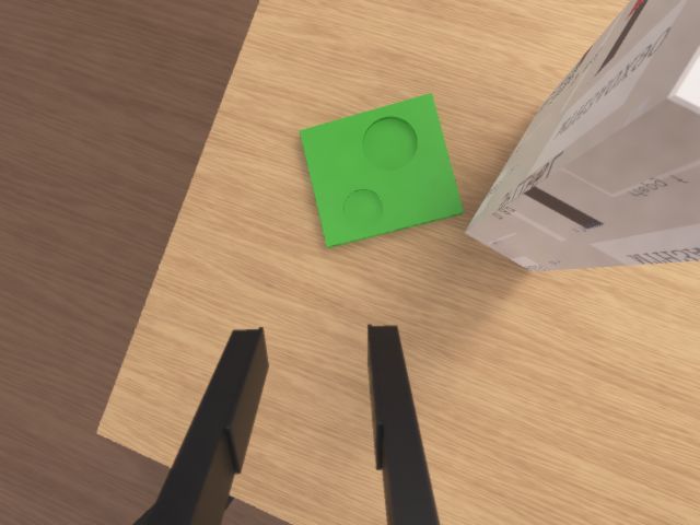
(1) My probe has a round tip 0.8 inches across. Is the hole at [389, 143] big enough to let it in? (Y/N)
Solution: Y.
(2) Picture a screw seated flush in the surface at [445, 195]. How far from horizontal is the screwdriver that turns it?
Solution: ~90°.
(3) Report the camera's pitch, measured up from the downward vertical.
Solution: ~7°.
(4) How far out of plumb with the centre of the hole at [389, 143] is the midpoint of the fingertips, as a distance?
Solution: ~5.1 inches.
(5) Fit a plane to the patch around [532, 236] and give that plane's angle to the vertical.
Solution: ~0°.
